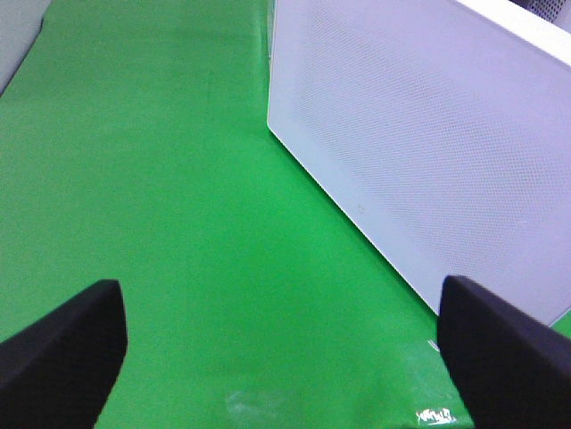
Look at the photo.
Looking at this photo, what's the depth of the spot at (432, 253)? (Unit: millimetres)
About 374mm from the camera.
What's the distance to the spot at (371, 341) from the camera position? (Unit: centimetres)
That's 39.3cm.
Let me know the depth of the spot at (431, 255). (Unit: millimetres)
The camera is 376mm from the spot at (431, 255).
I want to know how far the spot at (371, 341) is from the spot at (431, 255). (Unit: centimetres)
About 9.4cm, straight-line.
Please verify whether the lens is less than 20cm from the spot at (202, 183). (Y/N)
N
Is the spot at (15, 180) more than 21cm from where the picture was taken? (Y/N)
Y
